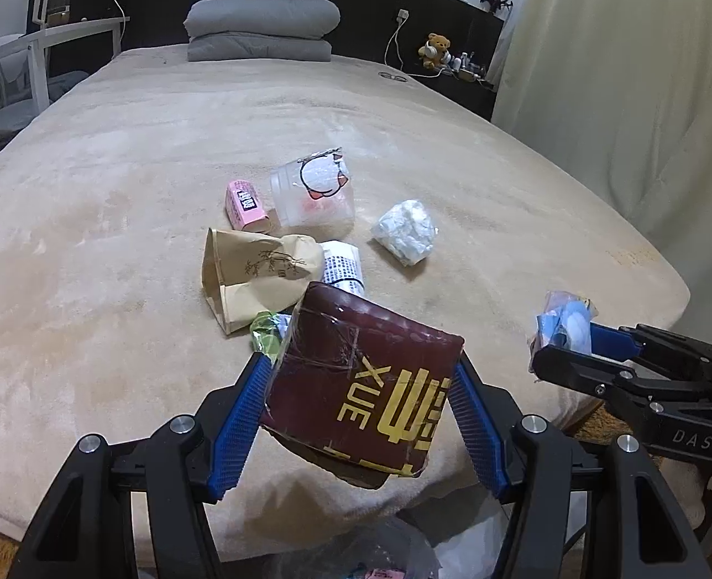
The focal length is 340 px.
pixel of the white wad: (406, 231)
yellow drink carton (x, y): No yellow drink carton in this image.
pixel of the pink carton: (246, 204)
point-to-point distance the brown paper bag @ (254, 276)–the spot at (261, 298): 0.018 m.
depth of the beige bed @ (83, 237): 0.259 m.
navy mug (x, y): Navy mug not visible.
